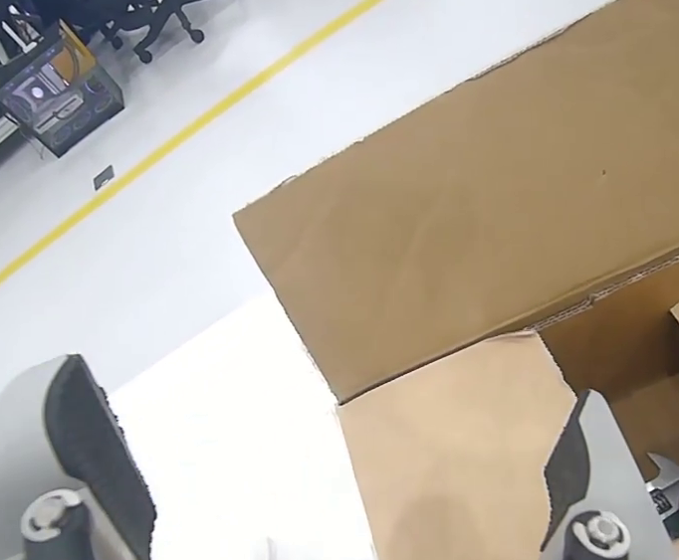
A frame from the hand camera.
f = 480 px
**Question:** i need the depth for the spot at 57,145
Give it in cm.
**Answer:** 253 cm

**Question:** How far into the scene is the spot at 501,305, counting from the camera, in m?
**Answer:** 0.26 m

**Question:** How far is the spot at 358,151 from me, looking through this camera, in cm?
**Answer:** 26 cm

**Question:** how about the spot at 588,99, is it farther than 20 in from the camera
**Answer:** no

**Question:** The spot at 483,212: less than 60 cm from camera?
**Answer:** yes

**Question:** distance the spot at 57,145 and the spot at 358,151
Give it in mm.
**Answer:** 2765 mm

